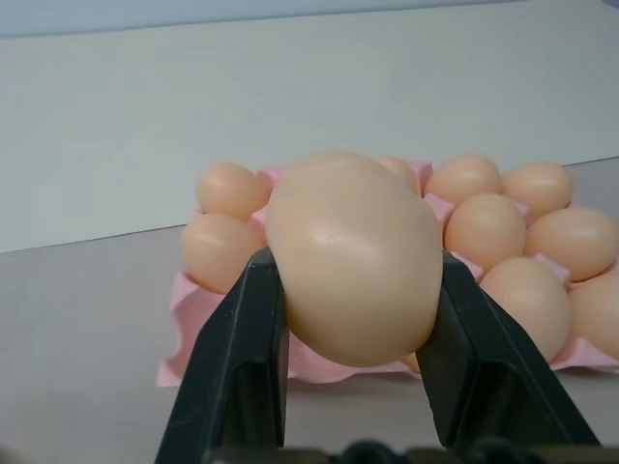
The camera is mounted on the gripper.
Width across the smooth tan oval egg seen at 353,237, please.
Answer:
34 millimetres
Okay, the pink moulded egg carton versus the smooth tan oval egg seen at 353,237: which one's closer to the camera?
Answer:
the smooth tan oval egg
Along its longest axis, how long is the smooth tan oval egg seen at 353,237?
Answer:
48 millimetres
